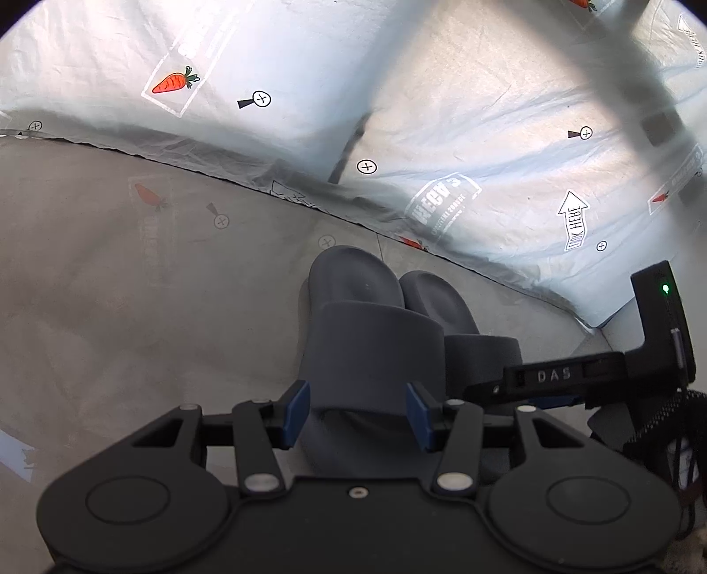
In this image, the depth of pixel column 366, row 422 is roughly 8 inches.
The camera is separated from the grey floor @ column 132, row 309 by 8 inches.
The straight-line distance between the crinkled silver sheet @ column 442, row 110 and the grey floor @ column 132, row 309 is 17 inches.
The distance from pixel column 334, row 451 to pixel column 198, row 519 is 6 inches.
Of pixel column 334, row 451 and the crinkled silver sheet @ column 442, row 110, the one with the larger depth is the crinkled silver sheet @ column 442, row 110.
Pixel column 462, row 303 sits 15 inches from the camera.
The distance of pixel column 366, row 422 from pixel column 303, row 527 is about 6 inches.
